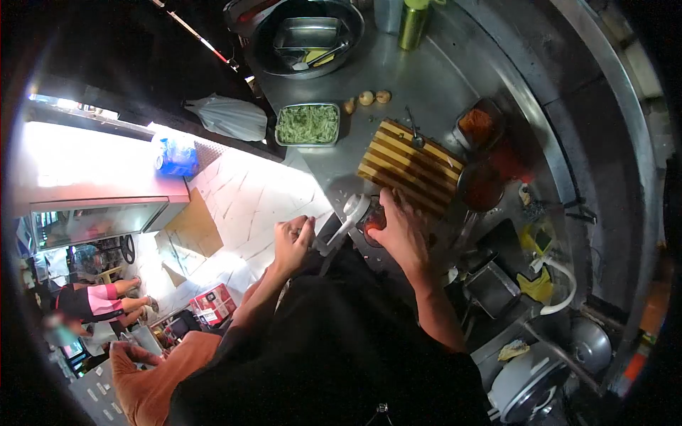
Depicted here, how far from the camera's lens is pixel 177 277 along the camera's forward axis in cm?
172.8

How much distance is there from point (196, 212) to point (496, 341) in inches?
92.29

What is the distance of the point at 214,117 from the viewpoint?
0.637 m

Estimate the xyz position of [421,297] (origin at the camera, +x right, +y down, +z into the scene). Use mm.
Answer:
(122, 154, 340)

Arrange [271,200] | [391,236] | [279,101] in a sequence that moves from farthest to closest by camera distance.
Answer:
[271,200]
[279,101]
[391,236]

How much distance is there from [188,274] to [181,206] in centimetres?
74.8

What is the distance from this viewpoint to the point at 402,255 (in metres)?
0.343

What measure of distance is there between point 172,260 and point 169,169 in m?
1.100

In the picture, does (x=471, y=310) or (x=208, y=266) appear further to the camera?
(x=208, y=266)

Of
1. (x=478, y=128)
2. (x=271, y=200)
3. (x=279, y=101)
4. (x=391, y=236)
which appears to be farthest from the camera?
(x=271, y=200)

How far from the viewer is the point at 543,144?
1.536 feet

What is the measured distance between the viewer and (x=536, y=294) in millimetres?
662

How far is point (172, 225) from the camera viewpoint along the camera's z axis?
5.459ft

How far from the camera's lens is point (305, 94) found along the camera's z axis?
72.3 cm

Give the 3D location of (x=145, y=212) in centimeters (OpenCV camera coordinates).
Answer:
(-175.5, 3.7, 125.1)

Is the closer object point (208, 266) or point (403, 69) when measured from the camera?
point (403, 69)

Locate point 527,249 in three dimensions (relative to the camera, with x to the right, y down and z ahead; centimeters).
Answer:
(70.3, 16.3, 64.2)

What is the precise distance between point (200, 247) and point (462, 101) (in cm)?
220.7

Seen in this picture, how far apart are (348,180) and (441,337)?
1.619 feet

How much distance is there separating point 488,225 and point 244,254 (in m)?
1.695

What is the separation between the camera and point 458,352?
0.309 metres

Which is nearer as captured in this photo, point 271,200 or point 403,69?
point 403,69

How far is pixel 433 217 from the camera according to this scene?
0.648m
